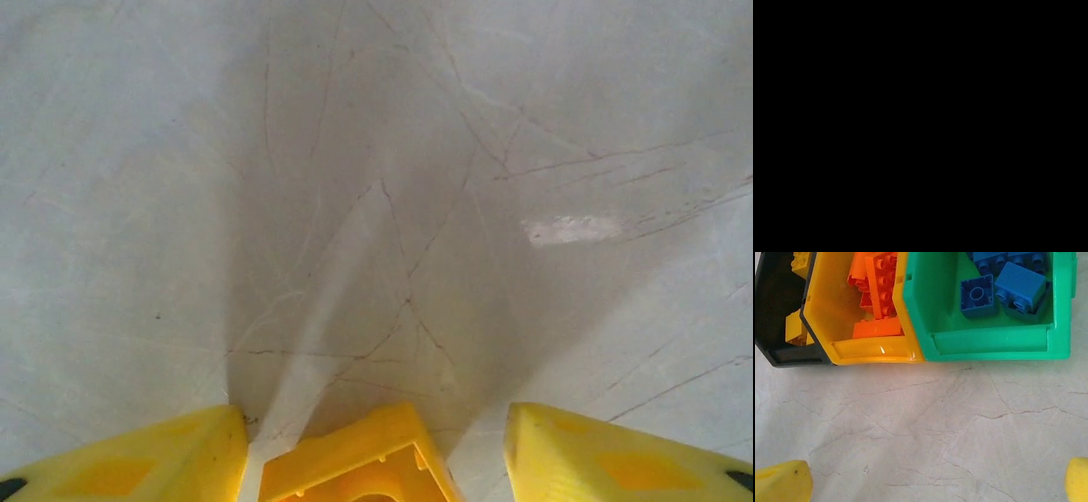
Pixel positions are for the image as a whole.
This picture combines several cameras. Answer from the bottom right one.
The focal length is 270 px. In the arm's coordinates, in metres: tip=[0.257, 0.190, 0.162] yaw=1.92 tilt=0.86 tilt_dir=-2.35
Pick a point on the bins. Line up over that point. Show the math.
Bins: at (990, 341)
Spot straight below the gripper: (1017, 461)
Gap right in the picture ≈ -0.005 m
Gap up in the picture ≈ 0.091 m
Picture right, in the arm's axes = (cos(yaw), sin(yaw)) = (cos(1.92), sin(1.92)) = (-0.342, 0.940)
Picture up, in the arm's axes = (-sin(yaw), cos(yaw)) = (-0.940, -0.342)
Move = gap right × picture right + gap up × picture up = -0.005 × (-0.342, 0.940) + 0.091 × (-0.940, -0.342) = (-0.084, -0.036) m
Goal = tip + move = (0.257, 0.190) + (-0.084, -0.036) = (0.173, 0.154) m
Length of the move = √((-0.084)² + (-0.036)²) = 0.091 m
Lined up before the move (within 0.02 m)? 0.091 ≥ 0.02, so no
